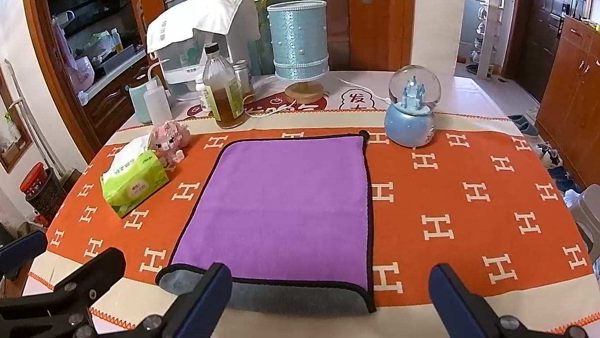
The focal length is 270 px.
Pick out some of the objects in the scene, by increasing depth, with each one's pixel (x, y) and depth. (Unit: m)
- green tissue pack: [135, 173], 0.406 m
- purple cloth: [295, 209], 0.408 m
- blue snow globe: [415, 92], 0.450 m
- pink plush toy: [167, 141], 0.485 m
- blue table lamp: [298, 28], 0.505 m
- brown liquid bottle: [225, 100], 0.532 m
- white squeeze bottle: [155, 98], 0.580 m
- wooden cabinet: [111, 106], 1.235 m

